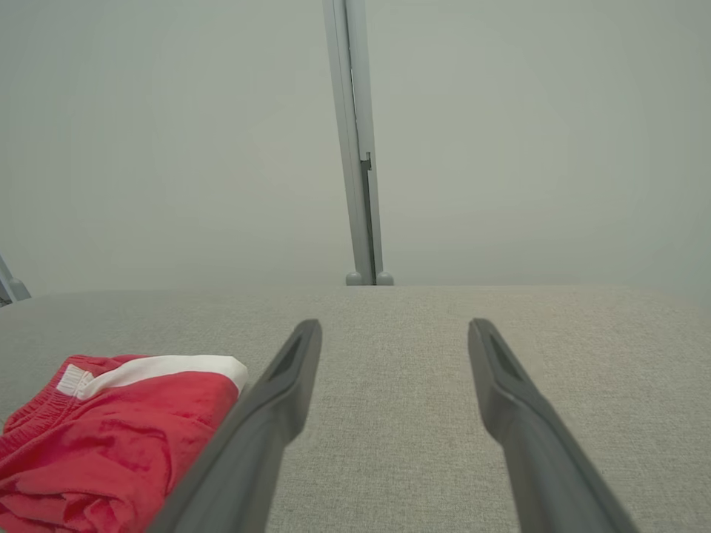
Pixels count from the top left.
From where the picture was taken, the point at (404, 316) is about 42 centimeters away.
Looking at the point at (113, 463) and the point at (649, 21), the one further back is the point at (649, 21).
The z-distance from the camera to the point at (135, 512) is 21 centimeters.
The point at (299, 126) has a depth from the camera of 75 centimeters.
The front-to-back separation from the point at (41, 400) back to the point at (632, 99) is 31 centimeters.
